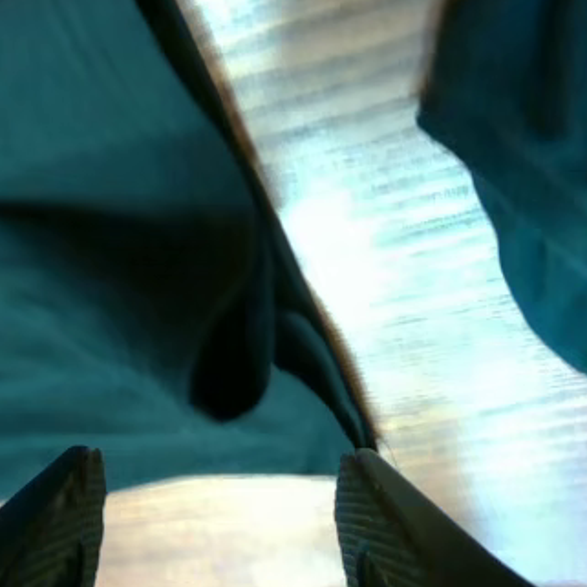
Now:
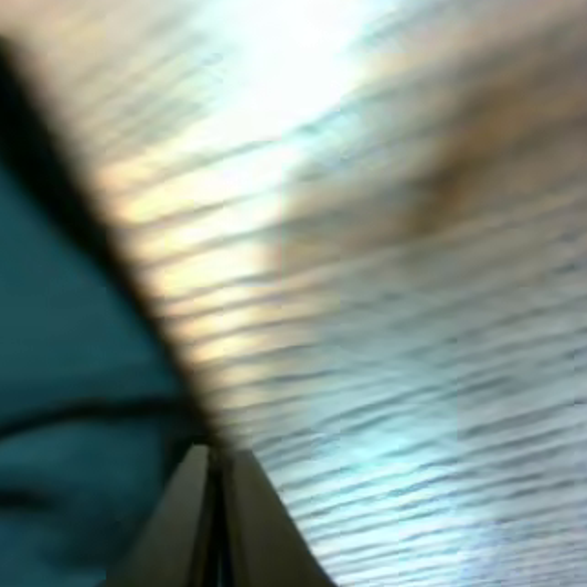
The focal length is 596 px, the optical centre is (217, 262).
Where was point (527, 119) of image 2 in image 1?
[363, 97]
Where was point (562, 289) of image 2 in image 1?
[378, 200]
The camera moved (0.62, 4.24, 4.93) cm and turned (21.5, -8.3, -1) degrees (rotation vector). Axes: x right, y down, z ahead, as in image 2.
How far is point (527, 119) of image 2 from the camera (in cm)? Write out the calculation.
Same point in image 1: (363, 97)
Lens distortion: small
With the camera's turn undone = (363, 97) rotated by (-21.5, 8.3, 1) degrees = (454, 326)
Disparity in y = 326 - 119 = 207 px
Pixels from centre = 326 - 262 = 64 px
Depth = (focal length · move down - pixels from centre · move ahead) / disparity = (596 · 4.24 - 64 · 4.93) / 207 = (2527.04 - 315.52) / 207 = 2211.52 / 207 = 10.7 cm
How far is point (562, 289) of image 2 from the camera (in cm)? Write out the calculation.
Same point in image 1: (378, 200)
Lens distortion: small
With the camera's turn undone = (378, 200) rotated by (-21.5, 8.3, 1) degrees = (483, 435)
Disparity in y = 435 - 289 = 146 px
Pixels from centre = 435 - 262 = 173 px
Depth = (focal length · move down - pixels from centre · move ahead) / disparity = (596 · 4.24 - 173 · 4.93) / 146 = (2527.04 - 852.89) / 146 = 1674.15 / 146 = 11.5 cm
